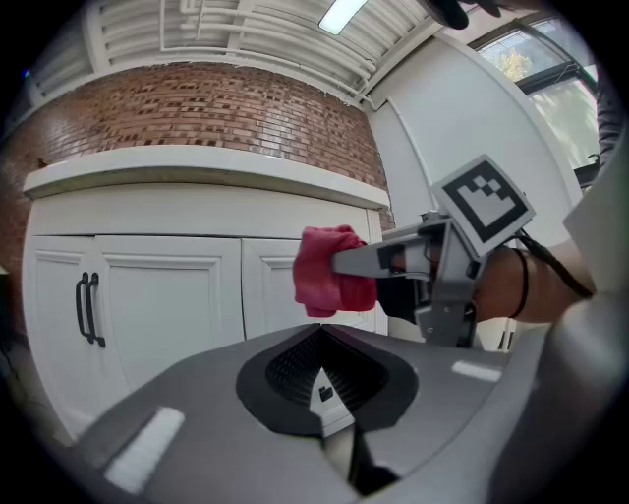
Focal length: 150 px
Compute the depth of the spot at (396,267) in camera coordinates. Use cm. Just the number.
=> 12.7
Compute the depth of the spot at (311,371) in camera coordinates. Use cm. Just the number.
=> 8.6
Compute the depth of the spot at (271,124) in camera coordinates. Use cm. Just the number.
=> 81.6
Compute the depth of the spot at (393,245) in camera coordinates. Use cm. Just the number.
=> 12.8
